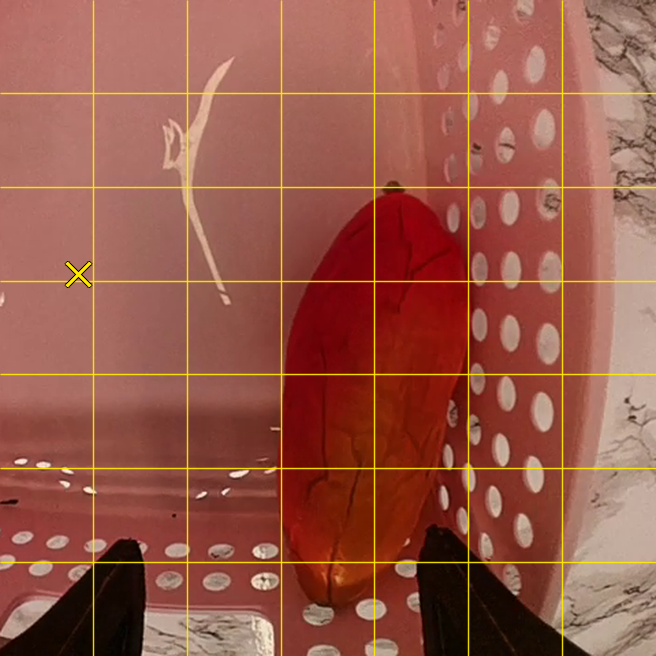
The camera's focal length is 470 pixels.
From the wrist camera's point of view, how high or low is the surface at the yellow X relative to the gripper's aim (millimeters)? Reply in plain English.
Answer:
The surface at the yellow X is 37 mm up.
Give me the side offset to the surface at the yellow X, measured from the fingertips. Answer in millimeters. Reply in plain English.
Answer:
Around 66 mm left.
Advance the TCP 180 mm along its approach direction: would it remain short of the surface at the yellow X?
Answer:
nope
